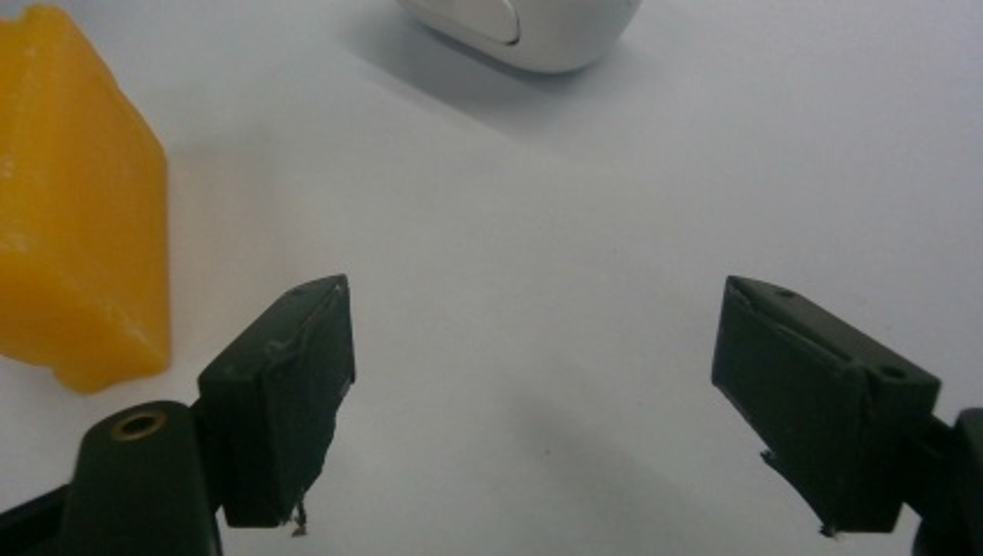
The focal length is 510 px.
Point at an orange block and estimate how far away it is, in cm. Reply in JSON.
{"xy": [84, 165], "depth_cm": 14.5}
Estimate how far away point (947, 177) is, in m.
0.204
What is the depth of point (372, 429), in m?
0.152
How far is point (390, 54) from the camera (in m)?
0.251
